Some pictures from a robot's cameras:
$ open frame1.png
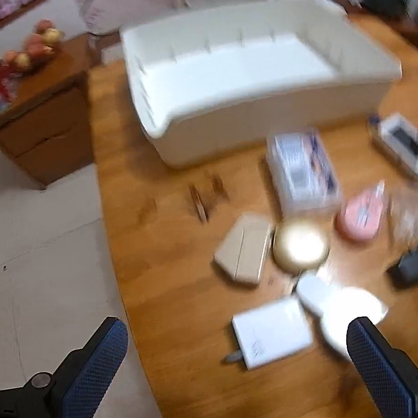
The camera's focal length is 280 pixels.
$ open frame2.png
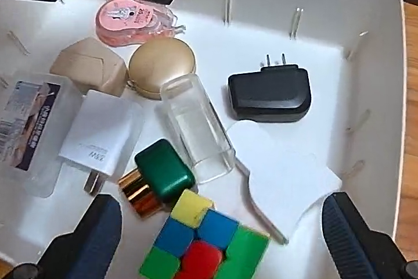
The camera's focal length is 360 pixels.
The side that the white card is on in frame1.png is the right.
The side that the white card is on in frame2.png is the right.
